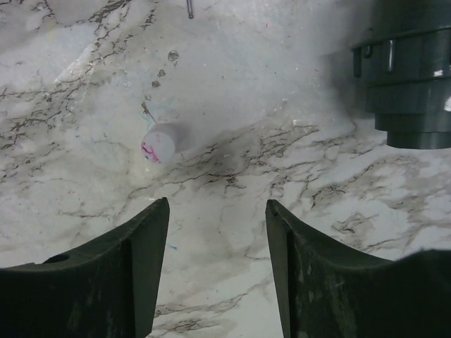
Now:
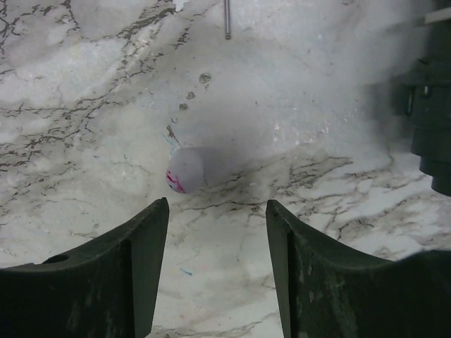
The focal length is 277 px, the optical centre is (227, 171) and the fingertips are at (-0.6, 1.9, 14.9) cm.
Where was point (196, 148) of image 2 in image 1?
[170, 123]
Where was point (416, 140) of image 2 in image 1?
[368, 98]
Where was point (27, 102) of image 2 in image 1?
[10, 87]
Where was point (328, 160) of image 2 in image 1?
[295, 129]
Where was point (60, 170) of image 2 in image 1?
[45, 151]
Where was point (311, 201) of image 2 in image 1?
[283, 170]
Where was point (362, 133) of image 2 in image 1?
[324, 101]
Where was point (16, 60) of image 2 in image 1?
out of view
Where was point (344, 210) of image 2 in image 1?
[316, 177]
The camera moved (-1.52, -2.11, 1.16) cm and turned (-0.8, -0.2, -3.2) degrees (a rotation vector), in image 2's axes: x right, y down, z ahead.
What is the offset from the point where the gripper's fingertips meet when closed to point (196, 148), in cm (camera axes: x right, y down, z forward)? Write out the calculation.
Match in image 1: (170, 123)
Lens distortion: small
Without the rotation = (170, 123) rotated by (0.8, 0.2, 3.2) degrees = (174, 116)
Parallax in y = 116 - 148 = -32 px
Pixels from centre = 116 - 171 = -55 px
Depth = (focal length · move down - pixels from centre · move ahead) / parallax = (277 · (-2.11) - (-55) · 1.16) / (-32) = (-584.47 - (-63.8)) / (-32) = -520.67 / (-32) = 16.3 cm
Right of the camera = (x - centre x) · depth / focal length = (196 - 227) · 16.3 / 277 = -1.8 cm
Down from the camera = (y - centre y) · depth / focal length = (148 - 171) · 16.3 / 277 = -1.4 cm
From the fingertips = (right, down, depth) - fingertips = (-1.8, -1.4, 16.3) - (-0.6, 1.9, 14.9) = (-1.2, -3.3, 1.4) cm
Between the fingers? no
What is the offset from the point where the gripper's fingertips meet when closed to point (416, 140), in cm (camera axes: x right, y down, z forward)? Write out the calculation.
Match in image 1: (368, 98)
Lens distortion: small
Without the rotation = (368, 98) rotated by (0.8, 0.2, 3.2) degrees = (374, 102)
Parallax in x = 374 - 416 = -42 px
Pixels from centre = 374 - 227 = 147 px
Depth = (focal length · move right - pixels from centre · move ahead) / parallax = (277 · (-1.52) - 147 · 1.16) / (-42) = (-421.04 - 170.52) / (-42) = -591.56 / (-42) = 14.1 cm
Right of the camera = (x - centre x) · depth / focal length = (416 - 227) · 14.1 / 277 = 9.6 cm
Down from the camera = (y - centre y) · depth / focal length = (140 - 171) · 14.1 / 277 = -1.6 cm
From the fingertips = (right, down, depth) - fingertips = (9.6, -1.6, 14.1) - (-0.6, 1.9, 14.9) = (10.2, -3.5, -0.8) cm
Between the fingers? no
